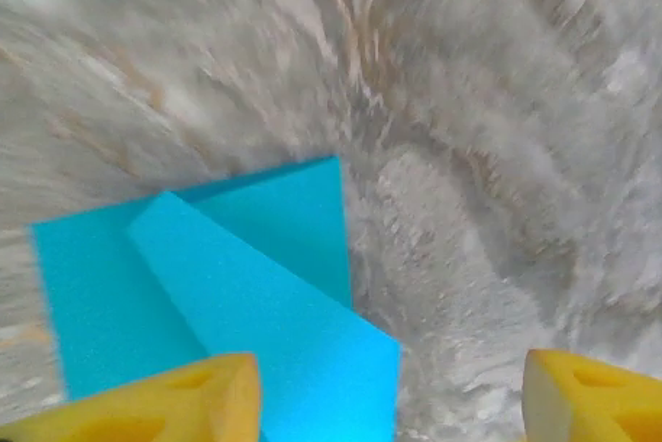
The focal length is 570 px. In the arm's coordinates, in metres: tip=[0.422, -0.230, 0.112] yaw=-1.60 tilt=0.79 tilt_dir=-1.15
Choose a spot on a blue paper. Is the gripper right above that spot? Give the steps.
Blue paper: at (120, 328)
Where the gripper would land: (180, 266)
Offset right in the image ≈ -0.012 m
Offset up in the image ≈ -0.017 m
Image right, in the arm's axes = (cos(yaw), sin(yaw)) = (cos(-1.60), sin(-1.60)) = (-0.029, -1.000)
Image up, in the arm's axes = (-sin(yaw), cos(yaw)) = (1.000, -0.029)
Move = offset right × image right + offset up × image up = -0.012 × (-0.029, -1.000) + (-0.017) × (1.000, -0.029) = (-0.017, 0.012) m
Goal = tip + move = (0.422, -0.230) + (-0.017, 0.012) = (0.405, -0.218) m
Length of the move = √((-0.017)² + 0.012²) = 0.021 m
Lined up (within 0.02 m)? 0.021 ≥ 0.02, so no
